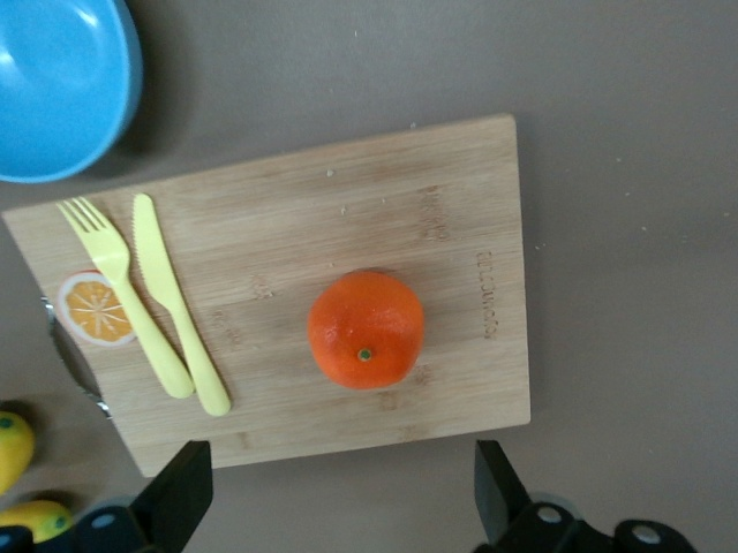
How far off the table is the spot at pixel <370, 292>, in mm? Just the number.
49
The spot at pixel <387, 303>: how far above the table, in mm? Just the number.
55
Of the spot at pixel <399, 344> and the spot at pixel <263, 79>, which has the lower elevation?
spot at pixel <263, 79>
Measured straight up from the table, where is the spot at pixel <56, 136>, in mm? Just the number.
23
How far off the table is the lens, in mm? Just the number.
294
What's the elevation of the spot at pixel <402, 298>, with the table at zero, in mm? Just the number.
47
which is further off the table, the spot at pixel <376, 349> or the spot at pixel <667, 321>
spot at pixel <376, 349>
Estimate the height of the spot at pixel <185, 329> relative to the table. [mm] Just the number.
16
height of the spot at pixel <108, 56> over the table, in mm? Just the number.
16
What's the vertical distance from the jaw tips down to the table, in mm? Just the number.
167
